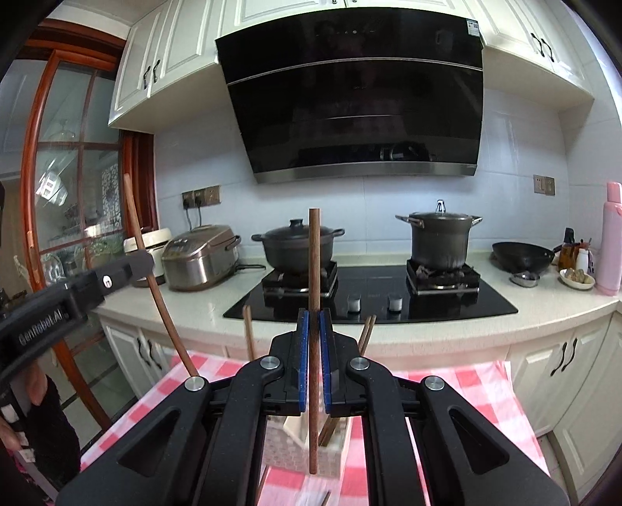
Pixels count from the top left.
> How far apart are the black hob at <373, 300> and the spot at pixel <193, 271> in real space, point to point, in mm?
618 mm
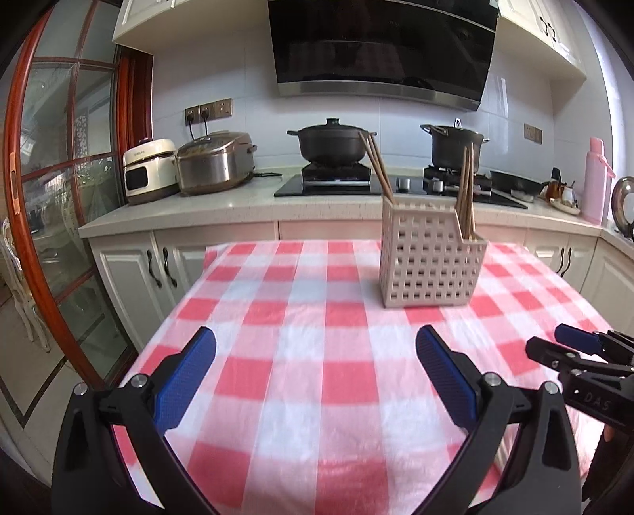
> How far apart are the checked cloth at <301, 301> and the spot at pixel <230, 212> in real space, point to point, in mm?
310 mm
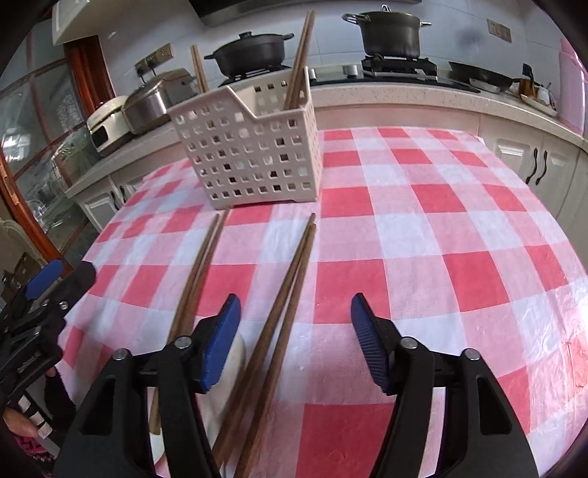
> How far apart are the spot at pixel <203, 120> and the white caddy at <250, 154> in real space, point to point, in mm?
64 mm
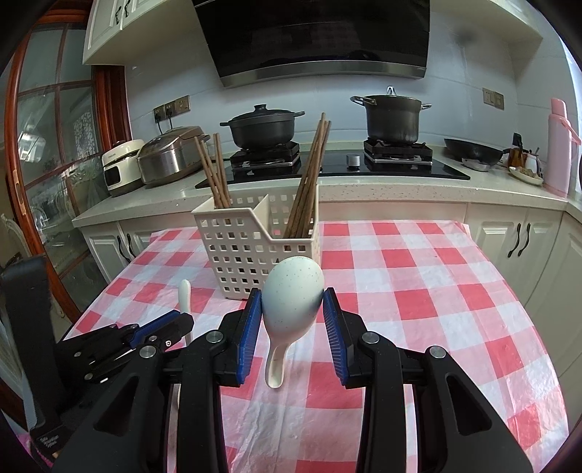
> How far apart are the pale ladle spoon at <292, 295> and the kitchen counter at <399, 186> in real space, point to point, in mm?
433 mm
